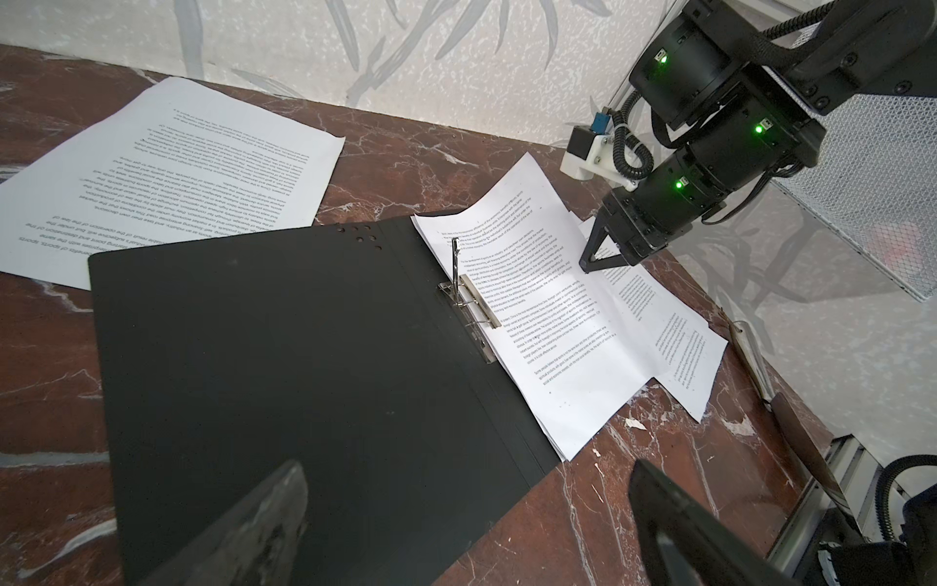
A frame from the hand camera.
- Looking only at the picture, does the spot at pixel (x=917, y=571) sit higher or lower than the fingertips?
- lower
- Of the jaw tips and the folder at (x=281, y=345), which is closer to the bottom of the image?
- the jaw tips
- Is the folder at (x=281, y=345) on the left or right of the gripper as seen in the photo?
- left
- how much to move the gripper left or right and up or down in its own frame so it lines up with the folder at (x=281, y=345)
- 14.6 centimetres left, 6.6 centimetres down
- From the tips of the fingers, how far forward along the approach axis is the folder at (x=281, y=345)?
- 15.8 centimetres
